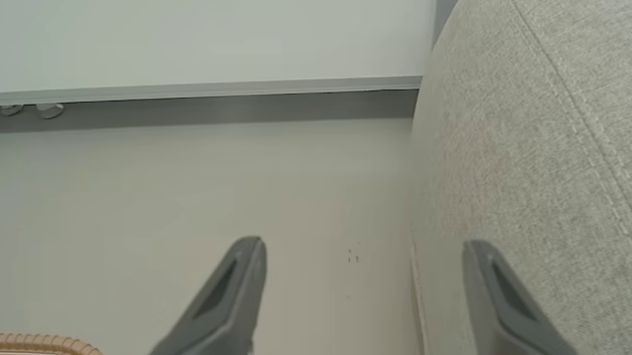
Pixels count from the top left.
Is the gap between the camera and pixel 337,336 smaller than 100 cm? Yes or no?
yes

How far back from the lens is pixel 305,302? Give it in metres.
0.512

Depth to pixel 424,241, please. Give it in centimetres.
33.3

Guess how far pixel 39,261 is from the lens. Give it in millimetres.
578

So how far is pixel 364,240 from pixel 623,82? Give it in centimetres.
39.4

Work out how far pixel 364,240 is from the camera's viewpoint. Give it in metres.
0.565

